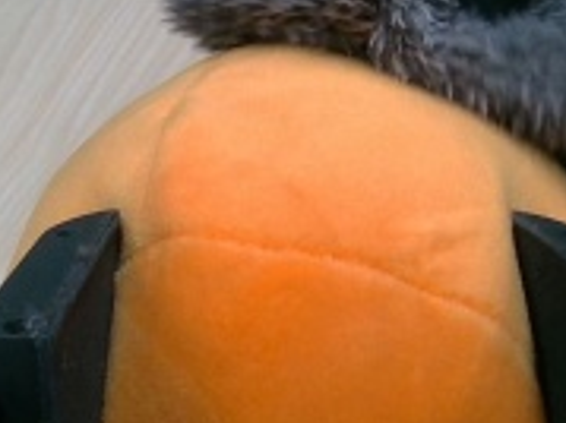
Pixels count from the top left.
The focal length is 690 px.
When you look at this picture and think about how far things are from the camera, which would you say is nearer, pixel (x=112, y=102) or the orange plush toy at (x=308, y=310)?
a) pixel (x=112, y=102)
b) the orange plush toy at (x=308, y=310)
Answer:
b
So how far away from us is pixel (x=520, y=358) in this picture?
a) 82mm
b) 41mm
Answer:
a
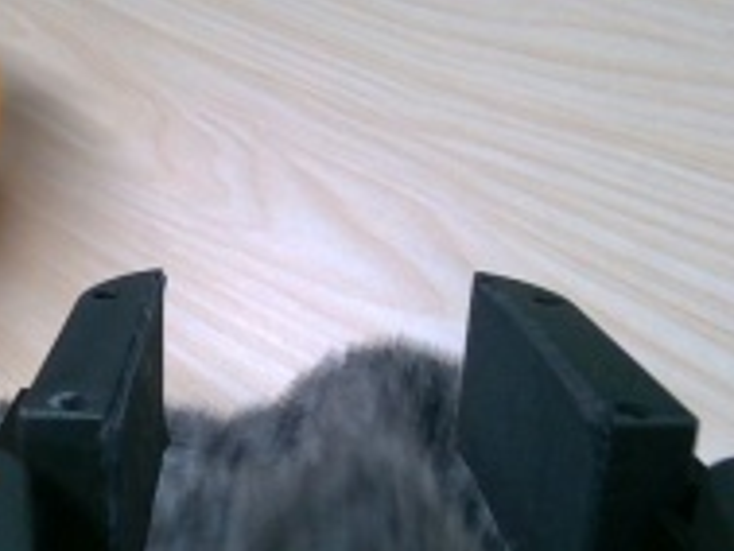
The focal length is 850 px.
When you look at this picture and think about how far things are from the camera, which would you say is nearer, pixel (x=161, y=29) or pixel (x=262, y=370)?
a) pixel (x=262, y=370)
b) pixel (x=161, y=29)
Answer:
a
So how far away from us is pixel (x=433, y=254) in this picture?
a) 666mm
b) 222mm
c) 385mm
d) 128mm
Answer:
b
